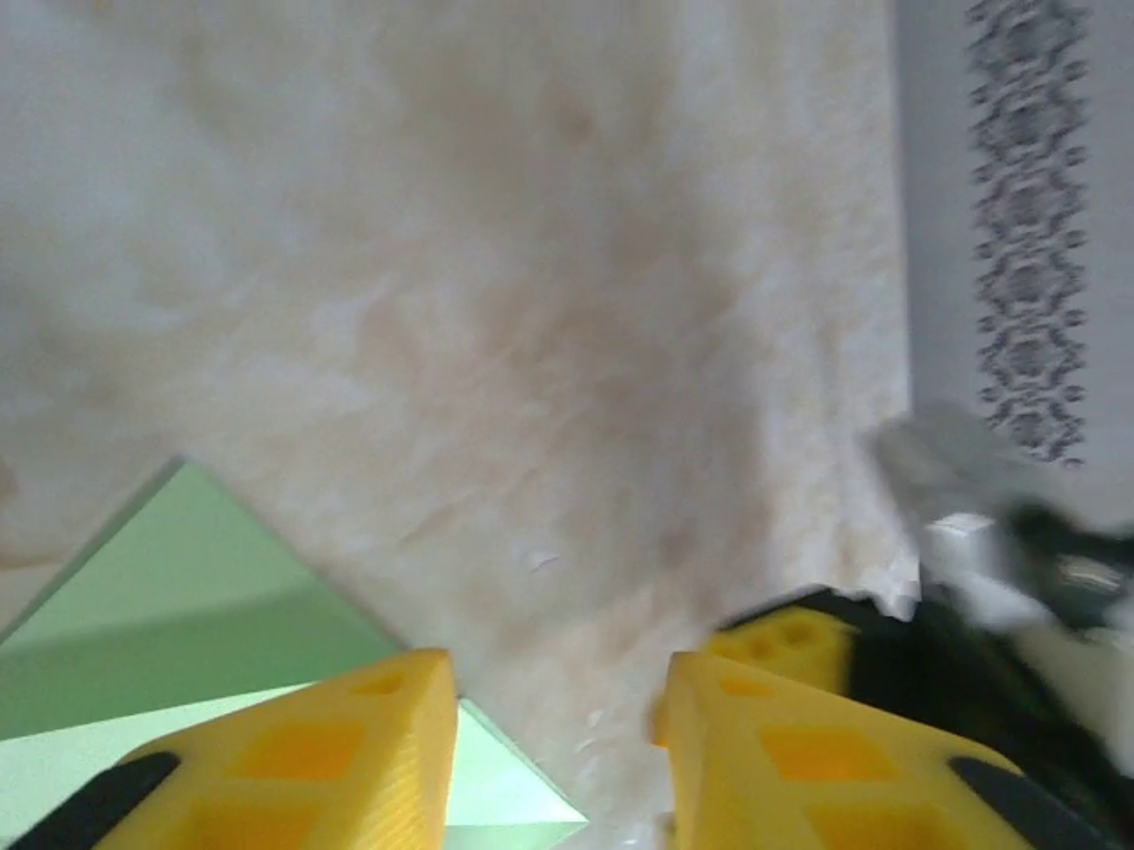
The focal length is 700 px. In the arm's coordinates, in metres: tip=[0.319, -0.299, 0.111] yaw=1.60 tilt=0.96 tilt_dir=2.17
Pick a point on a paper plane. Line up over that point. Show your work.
Paper plane: at (178, 601)
Going straight down, the gripper lands at: (225, 580)
Offset right in the picture ≈ -0.010 m
Offset up in the picture ≈ -0.004 m
Picture right, in the arm's axes = (cos(yaw), sin(yaw)) = (cos(1.60), sin(1.60)) = (-0.029, 1.000)
Picture up, in the arm's axes = (-sin(yaw), cos(yaw)) = (-1.000, -0.029)
Move = offset right × picture right + offset up × picture up = -0.010 × (-0.029, 1.000) + (-0.004) × (-1.000, -0.029) = (0.004, -0.010) m
Goal = tip + move = (0.319, -0.299) + (0.004, -0.010) = (0.323, -0.309) m
Distance to move = √(0.004² + (-0.010)²) = 0.011 m
Lined up already (within 0.02 m)? 0.011 < 0.02, so yes
